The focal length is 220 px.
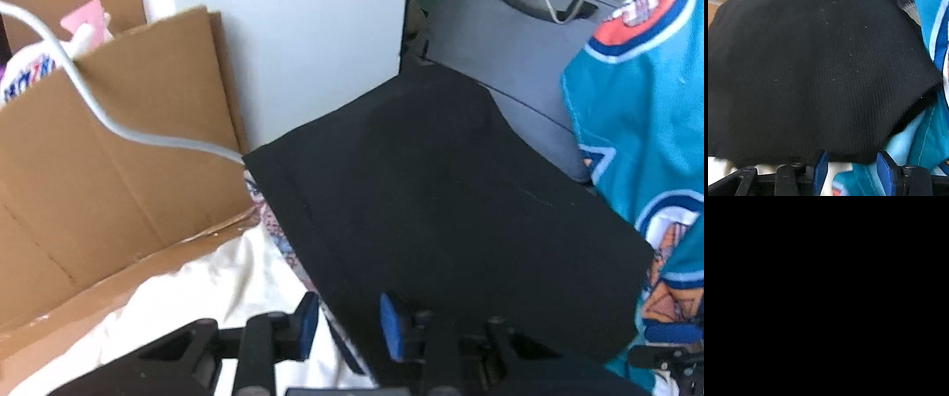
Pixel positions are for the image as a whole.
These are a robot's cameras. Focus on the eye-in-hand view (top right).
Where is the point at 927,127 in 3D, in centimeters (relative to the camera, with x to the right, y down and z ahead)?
(8.7, 2.6, 18.4)

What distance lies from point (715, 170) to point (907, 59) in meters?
0.244

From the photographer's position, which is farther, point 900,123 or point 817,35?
point 817,35

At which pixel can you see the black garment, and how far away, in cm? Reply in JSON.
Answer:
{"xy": [810, 61], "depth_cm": 21.5}

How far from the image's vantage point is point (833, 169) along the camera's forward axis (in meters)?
0.207

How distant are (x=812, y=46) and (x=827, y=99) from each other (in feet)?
0.209

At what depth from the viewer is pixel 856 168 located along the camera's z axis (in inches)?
7.12

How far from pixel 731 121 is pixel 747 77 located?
4.9cm

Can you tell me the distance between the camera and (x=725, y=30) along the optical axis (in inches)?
10.88

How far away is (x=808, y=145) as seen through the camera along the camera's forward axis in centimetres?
18.7

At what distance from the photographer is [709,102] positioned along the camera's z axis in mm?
238

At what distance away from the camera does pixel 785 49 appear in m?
0.230

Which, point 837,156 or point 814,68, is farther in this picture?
point 814,68

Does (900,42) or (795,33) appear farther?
(795,33)

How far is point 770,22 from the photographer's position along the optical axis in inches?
10.10

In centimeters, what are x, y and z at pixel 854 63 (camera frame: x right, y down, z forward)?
(2.3, -3.1, 20.0)

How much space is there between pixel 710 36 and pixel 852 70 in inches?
8.73

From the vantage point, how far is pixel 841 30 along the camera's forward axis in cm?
22.9
